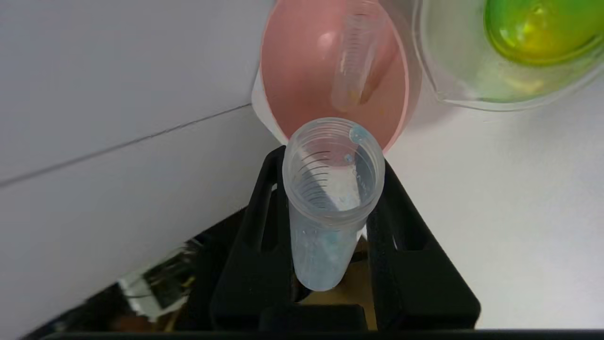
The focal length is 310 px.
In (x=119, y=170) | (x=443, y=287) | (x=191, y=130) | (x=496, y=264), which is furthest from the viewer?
(x=191, y=130)

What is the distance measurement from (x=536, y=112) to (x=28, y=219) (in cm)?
46.9

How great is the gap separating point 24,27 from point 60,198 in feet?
0.63

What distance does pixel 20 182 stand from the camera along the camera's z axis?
10.88 inches

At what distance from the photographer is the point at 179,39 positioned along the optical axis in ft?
0.94

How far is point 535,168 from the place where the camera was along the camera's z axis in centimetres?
23.0

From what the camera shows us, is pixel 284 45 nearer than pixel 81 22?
No

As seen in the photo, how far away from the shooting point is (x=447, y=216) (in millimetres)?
298

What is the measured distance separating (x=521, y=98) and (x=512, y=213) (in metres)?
0.16

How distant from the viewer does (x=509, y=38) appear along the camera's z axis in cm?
20.6

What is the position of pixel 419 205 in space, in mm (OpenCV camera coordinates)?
(125, 39, 317)

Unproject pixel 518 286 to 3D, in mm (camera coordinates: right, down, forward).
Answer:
(199, 108, 274)

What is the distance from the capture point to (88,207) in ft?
1.19

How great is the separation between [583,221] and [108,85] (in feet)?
1.30

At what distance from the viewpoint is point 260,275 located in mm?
73

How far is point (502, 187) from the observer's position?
0.25 metres

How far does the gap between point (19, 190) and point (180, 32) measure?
210 mm

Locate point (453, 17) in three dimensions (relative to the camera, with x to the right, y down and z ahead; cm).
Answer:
(11.6, -11.3, 22.7)

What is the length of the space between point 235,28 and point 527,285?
14.76 inches

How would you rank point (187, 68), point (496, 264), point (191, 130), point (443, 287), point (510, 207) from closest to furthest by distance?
point (443, 287), point (510, 207), point (496, 264), point (187, 68), point (191, 130)

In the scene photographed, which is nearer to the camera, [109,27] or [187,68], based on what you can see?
[109,27]

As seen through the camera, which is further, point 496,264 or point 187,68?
point 187,68

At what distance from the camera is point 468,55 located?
230mm
